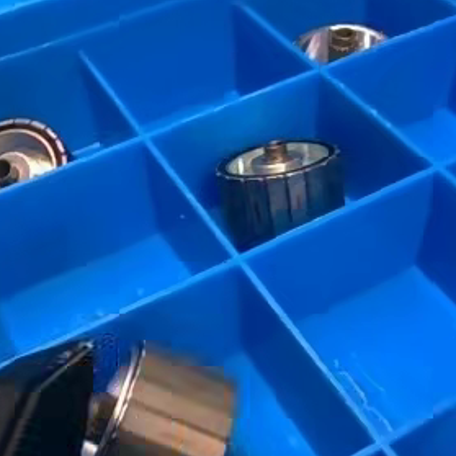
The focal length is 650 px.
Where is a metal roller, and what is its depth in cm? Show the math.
Location: (280, 185)
Edges: (225, 206), (341, 167)
Span in pixels = sqrt((341 - 225)^2 + (206 - 167)^2) = 122 px
Actual span ≈ 3.3 cm
Distance = focal length * actual span / span in pixels = 650 * 3.3 / 122 = 17.6 cm
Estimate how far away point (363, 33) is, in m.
0.212
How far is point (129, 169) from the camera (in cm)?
17.2
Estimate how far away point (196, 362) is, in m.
0.137
